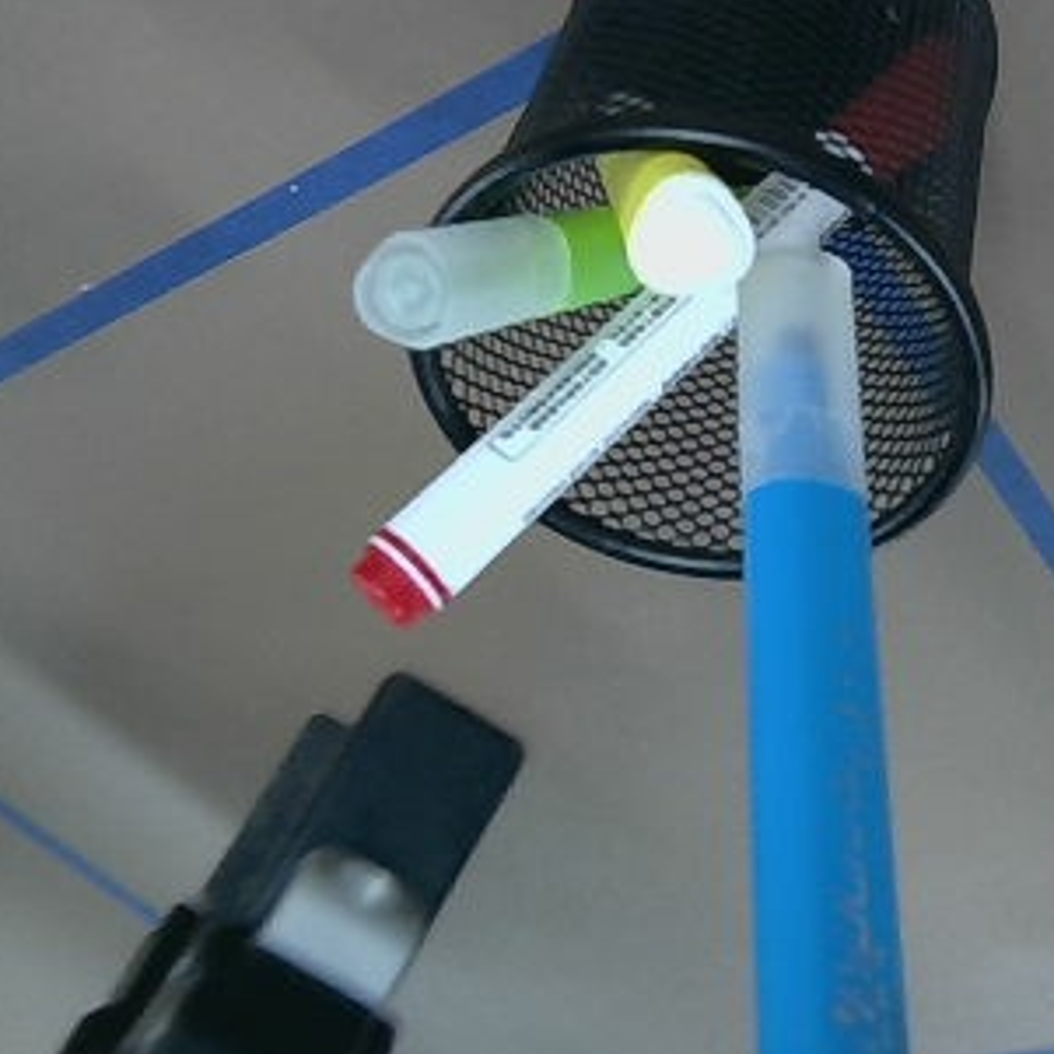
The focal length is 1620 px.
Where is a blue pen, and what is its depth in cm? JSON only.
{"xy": [824, 873], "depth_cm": 15.3}
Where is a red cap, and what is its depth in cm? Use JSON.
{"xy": [397, 583], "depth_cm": 22.5}
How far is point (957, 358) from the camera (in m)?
0.24
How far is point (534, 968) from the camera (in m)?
0.58
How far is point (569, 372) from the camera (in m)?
0.25
